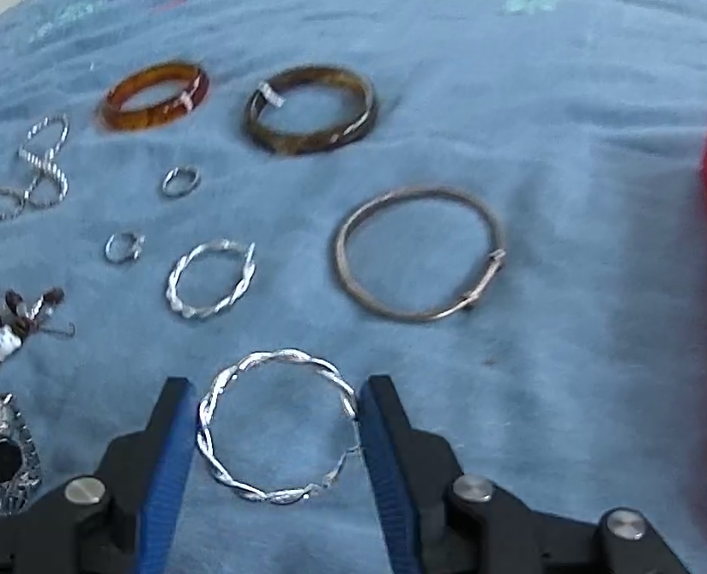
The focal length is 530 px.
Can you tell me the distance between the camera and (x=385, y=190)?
9.31 inches

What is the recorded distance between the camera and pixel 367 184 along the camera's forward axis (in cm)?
24.1

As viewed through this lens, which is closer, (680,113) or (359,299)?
(359,299)

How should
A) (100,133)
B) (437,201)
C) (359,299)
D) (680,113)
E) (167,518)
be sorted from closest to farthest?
1. (167,518)
2. (359,299)
3. (437,201)
4. (680,113)
5. (100,133)

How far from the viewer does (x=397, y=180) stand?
0.24 m

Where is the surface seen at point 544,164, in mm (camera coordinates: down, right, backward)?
(-56, 92, -235)

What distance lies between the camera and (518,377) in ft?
0.56

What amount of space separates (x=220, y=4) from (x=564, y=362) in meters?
0.44

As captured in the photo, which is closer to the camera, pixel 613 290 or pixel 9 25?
pixel 613 290

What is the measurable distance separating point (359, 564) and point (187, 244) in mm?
159

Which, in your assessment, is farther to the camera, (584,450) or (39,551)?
(584,450)

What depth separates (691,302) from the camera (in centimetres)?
18.0

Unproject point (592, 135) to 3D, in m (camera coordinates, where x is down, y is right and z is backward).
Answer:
(-0.077, 0.129, -0.251)

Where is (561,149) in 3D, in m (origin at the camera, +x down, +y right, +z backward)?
(-0.066, 0.105, -0.243)

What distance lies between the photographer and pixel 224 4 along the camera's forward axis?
1.416 feet

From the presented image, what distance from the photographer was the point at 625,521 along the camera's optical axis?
7.2cm

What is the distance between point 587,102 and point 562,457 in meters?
0.21

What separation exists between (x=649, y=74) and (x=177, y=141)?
1.009ft

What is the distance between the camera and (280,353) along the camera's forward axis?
18.9cm

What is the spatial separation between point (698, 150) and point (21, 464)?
1.138 feet

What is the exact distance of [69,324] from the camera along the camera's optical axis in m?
0.21

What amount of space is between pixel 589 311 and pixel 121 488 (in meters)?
0.17

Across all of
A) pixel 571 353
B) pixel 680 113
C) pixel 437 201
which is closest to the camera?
pixel 571 353
